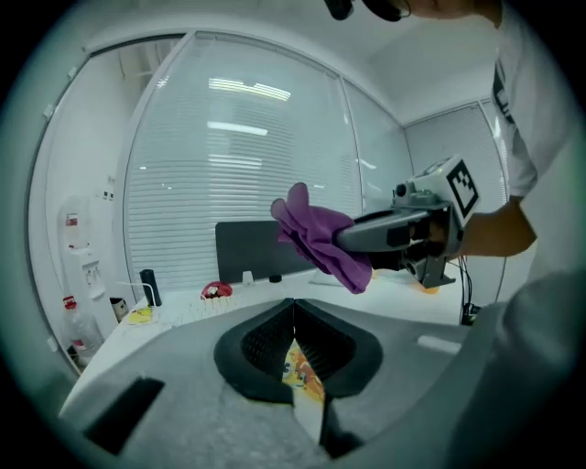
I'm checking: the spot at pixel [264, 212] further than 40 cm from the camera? yes
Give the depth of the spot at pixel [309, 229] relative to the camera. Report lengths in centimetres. 13.1 cm
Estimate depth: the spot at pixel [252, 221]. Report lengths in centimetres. 51.4 cm
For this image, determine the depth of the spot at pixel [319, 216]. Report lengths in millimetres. 140 mm
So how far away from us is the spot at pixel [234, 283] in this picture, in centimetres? 49.4 cm
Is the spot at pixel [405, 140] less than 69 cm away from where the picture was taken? no
